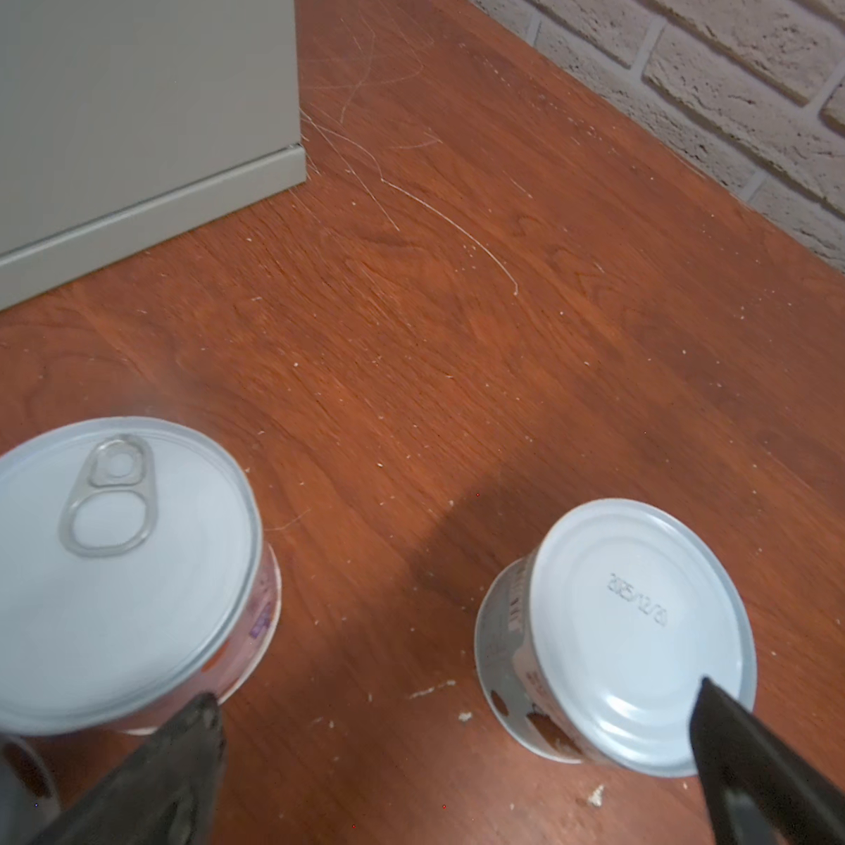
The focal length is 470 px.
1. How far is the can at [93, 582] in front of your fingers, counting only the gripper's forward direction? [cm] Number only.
3.1
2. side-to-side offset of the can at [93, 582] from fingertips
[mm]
left 91
